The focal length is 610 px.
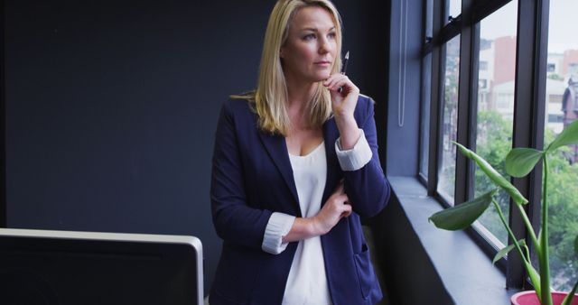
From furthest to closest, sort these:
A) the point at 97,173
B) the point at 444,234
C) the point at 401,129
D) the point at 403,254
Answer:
the point at 97,173 → the point at 401,129 → the point at 403,254 → the point at 444,234

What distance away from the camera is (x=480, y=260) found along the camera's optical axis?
6.47 ft

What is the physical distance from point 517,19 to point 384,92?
102 inches

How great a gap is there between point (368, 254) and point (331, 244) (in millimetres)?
106

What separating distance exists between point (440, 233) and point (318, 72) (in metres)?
1.17

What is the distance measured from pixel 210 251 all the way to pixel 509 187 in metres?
3.87

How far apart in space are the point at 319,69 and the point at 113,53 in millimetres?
3542

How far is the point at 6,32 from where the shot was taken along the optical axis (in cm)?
473

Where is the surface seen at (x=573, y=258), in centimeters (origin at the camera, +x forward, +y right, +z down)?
(134, 63, 24)

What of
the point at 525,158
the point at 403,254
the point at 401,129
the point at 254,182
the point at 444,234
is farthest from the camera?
the point at 401,129

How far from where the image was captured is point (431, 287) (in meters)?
1.98

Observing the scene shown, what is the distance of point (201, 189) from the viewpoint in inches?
182

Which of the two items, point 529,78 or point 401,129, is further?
point 401,129

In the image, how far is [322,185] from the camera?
1422mm

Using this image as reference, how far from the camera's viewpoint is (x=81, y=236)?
2.31 feet

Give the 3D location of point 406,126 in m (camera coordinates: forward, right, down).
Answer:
(4.00, 0.78, -0.17)

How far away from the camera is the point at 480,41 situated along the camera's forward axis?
8.11 feet

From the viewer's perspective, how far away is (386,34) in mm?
4277

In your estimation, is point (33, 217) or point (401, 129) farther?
point (33, 217)

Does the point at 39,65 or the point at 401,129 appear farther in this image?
the point at 39,65

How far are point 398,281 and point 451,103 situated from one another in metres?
0.93

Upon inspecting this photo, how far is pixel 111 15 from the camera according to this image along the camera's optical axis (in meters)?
4.62

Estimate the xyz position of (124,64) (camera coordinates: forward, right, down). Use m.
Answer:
(4.64, -1.26, -0.68)
